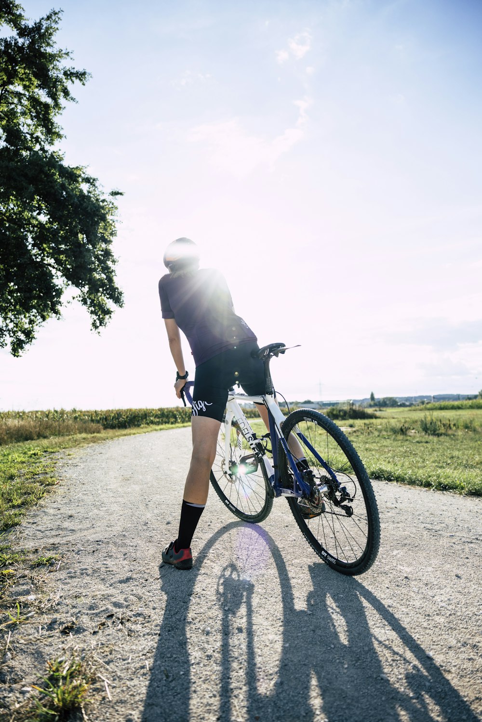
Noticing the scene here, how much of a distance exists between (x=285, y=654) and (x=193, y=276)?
2.53 meters

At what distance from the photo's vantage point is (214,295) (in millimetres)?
3066

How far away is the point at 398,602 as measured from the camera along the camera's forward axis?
222 cm

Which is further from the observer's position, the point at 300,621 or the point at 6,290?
the point at 6,290

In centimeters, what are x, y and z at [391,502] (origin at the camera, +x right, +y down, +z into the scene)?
(178, 168, 451)

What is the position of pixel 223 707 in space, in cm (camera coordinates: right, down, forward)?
(-7, 138, 151)

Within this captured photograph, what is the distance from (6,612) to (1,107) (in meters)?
21.2

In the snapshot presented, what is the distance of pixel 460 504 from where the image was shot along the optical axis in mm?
4480

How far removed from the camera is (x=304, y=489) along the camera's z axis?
9.05 ft

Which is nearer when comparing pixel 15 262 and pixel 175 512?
pixel 175 512

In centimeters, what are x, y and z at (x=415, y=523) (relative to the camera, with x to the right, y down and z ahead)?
(168, 157, 366)

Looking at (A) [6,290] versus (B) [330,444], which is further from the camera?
(A) [6,290]

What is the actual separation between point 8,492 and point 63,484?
31.7 inches

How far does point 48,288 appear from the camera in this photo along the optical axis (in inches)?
578

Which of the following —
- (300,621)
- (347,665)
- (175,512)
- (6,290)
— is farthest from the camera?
(6,290)

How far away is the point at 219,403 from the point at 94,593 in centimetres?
145

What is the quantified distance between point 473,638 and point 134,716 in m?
1.62

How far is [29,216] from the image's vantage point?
651 inches

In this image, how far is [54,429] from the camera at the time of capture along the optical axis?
14.0m

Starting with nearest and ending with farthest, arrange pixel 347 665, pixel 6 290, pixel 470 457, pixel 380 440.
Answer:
pixel 347 665 → pixel 470 457 → pixel 380 440 → pixel 6 290

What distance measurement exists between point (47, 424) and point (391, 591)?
14343 millimetres

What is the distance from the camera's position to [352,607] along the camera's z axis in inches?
86.2

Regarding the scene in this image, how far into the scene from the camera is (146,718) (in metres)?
1.46
